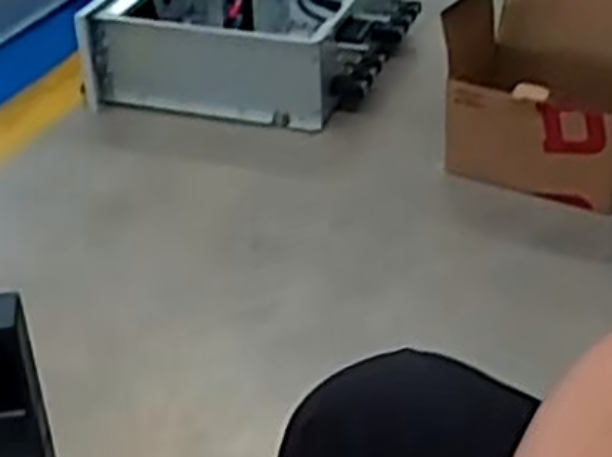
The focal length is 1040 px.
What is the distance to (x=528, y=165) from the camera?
156.5 cm

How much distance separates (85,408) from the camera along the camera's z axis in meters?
1.221

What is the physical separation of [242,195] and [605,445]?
1.210 meters

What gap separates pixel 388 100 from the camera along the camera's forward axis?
1839 mm

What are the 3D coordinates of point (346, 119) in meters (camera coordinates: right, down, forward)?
(0.070, -0.189, 1.804)

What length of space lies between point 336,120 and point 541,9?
38.3 centimetres

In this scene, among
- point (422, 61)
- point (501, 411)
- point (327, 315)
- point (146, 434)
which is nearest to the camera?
point (501, 411)

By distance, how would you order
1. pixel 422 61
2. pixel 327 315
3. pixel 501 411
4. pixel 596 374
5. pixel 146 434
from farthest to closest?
pixel 422 61, pixel 327 315, pixel 146 434, pixel 501 411, pixel 596 374

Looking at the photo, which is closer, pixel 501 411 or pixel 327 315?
pixel 501 411

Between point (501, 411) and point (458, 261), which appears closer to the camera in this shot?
point (501, 411)

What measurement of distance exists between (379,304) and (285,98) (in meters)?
0.509

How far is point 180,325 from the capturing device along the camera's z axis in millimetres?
1391

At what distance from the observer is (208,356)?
1338 mm

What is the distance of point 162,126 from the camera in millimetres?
1832

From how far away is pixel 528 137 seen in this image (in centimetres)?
155.6

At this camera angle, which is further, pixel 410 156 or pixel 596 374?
pixel 410 156

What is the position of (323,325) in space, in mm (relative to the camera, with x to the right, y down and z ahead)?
(23, 131, 1405)

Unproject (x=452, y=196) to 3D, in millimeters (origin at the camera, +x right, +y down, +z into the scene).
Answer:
(220, -48, 1587)

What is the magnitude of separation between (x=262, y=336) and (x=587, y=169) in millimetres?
539

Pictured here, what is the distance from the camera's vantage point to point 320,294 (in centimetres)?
144.2

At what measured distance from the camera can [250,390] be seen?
129.8cm

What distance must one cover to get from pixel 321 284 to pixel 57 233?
418 millimetres

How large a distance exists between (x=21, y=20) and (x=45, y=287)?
3.304 ft
